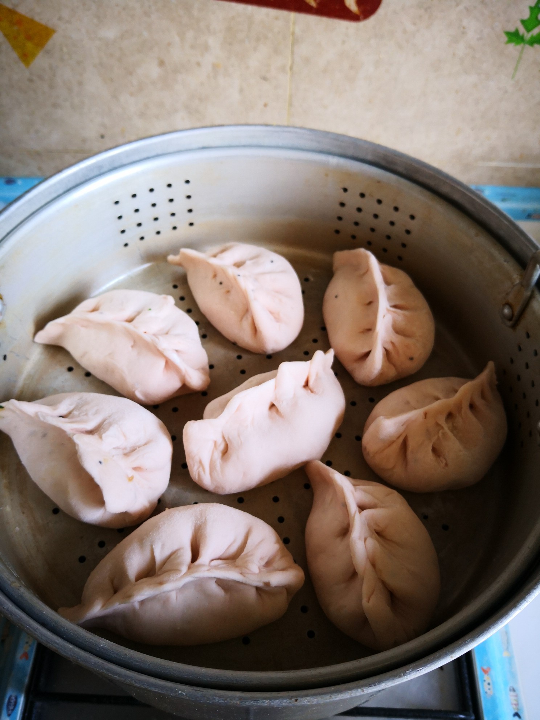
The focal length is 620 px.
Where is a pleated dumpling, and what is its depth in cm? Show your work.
Pixel: (190, 579)
Opposite edges: (58, 611), (291, 559)
Apparent size = √((291 - 58)² + (611 - 559)²) = 239 px
Actual size ≈ 11.0 cm
Depth = focal length · actual size / apparent size = 620 · 11.0 / 239 = 28.5 cm
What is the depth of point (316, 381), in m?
0.346
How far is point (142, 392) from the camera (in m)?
0.353
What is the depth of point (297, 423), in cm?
33.1
